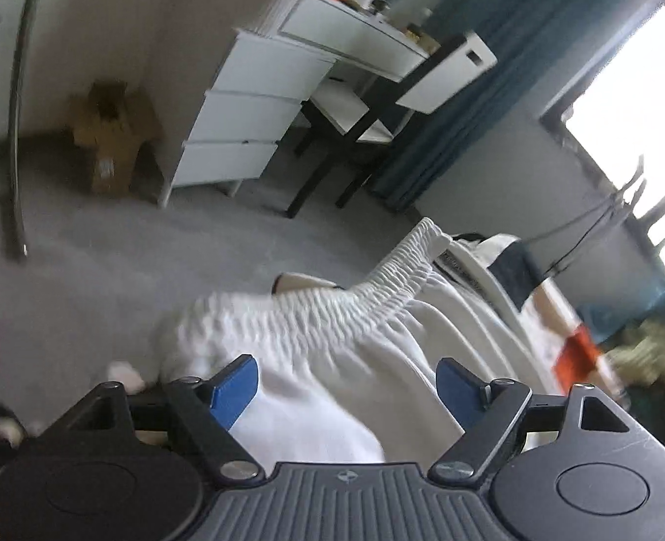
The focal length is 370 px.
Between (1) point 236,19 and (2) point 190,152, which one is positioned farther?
(2) point 190,152

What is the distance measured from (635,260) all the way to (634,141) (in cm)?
62.0

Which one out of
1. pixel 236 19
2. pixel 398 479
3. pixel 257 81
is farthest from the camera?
pixel 257 81

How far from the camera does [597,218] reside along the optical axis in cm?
140.7

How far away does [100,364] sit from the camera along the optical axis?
0.714 m

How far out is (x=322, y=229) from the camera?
155.4cm

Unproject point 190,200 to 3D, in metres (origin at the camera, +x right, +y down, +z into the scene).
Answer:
(-0.496, -0.245, 1.201)

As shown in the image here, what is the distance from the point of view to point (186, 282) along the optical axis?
100.9cm

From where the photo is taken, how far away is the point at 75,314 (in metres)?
0.742

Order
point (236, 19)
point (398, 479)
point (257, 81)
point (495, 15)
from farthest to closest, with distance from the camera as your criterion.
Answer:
1. point (495, 15)
2. point (257, 81)
3. point (236, 19)
4. point (398, 479)

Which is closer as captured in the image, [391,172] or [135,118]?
[135,118]

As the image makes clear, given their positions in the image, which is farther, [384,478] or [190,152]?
[190,152]

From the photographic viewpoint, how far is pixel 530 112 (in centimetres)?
156.4

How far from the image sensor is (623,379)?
1064mm

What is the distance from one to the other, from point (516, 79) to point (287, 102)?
4.030 ft

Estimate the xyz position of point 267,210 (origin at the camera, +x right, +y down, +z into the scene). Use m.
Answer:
(-0.254, -0.233, 1.419)

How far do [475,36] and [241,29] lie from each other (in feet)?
2.371

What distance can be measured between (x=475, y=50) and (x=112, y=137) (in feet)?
3.833

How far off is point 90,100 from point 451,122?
1636 mm

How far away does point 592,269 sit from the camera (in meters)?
1.480

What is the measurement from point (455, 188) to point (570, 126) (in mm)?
745

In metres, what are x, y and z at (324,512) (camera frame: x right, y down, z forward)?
(-0.002, 0.040, 0.052)

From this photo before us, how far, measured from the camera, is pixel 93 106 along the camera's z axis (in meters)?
0.904
